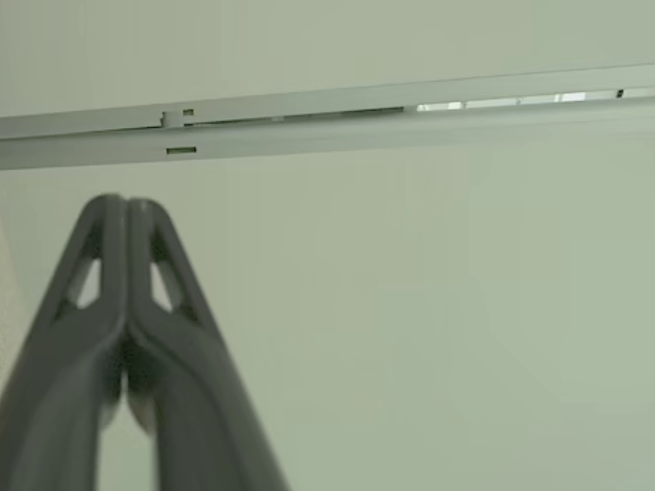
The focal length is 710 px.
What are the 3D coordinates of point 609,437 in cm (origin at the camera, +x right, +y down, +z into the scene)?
(36.7, 25.7, 112.5)

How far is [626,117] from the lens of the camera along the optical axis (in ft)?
2.628

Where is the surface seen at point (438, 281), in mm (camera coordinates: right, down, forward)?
(124, 41, 914)

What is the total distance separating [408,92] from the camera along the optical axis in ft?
2.460

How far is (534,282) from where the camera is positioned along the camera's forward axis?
931mm

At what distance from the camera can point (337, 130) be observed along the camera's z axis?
770 mm

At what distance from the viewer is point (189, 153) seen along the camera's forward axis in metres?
0.767

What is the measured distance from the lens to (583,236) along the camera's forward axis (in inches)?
35.22

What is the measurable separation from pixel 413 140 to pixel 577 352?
39.0 cm

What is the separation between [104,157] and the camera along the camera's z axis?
29.83 inches

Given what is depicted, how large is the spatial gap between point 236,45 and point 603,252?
48.5 centimetres

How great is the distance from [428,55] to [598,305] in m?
0.405

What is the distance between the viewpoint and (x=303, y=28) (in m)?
0.696

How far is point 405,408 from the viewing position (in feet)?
3.451

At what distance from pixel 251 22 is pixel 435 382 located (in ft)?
1.835

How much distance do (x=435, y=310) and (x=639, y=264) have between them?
224 mm

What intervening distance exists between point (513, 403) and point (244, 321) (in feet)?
1.253

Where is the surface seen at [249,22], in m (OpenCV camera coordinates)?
(-0.071, -0.219, 0.684)
